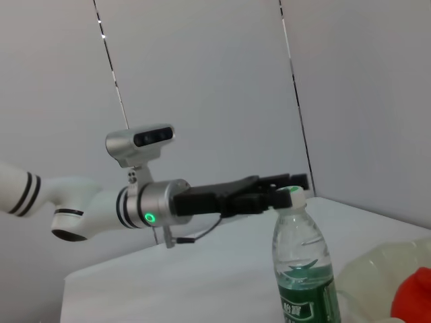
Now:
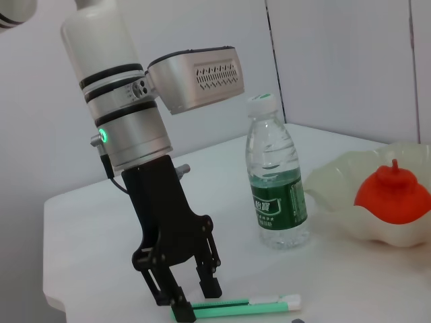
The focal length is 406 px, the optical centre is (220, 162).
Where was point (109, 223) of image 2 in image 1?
[128, 309]
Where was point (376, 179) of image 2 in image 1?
[416, 283]
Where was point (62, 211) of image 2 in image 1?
[83, 290]
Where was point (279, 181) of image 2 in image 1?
[310, 283]
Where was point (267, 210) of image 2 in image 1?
[298, 315]
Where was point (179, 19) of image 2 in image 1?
[208, 96]
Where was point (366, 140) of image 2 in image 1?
[401, 221]
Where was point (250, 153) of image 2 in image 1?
[277, 249]
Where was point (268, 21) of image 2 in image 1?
[296, 97]
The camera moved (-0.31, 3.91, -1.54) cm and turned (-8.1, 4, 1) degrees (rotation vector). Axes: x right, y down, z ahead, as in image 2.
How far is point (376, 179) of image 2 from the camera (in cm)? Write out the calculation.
In image 1: (416, 283)
Lens distortion: small
With the camera's turn undone = (416, 283) rotated by (8.1, -4, -1) degrees = (378, 217)
Disparity in y = 217 - 179 = 38 px
Pixels from centre = 217 - 162 = 55 px
Depth = (focal length * move down - pixels from centre * move ahead) / disparity = (406 * 3.91 - 55 * (-1.54)) / 38 = (1587.46 - (-84.7)) / 38 = 1672.16 / 38 = 44.0 cm
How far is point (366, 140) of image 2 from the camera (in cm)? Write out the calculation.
In image 1: (401, 221)
Lens distortion: small
With the camera's turn undone = (401, 221) rotated by (8.1, -4, -1) degrees = (367, 160)
Disparity in y = 160 - 140 = 20 px
Pixels from centre = 160 - 162 = -2 px
Depth = (focal length * move down - pixels from centre * move ahead) / disparity = (406 * 3.91 - (-2) * (-1.54)) / 20 = (1587.46 - 3.08) / 20 = 1584.38 / 20 = 79.2 cm
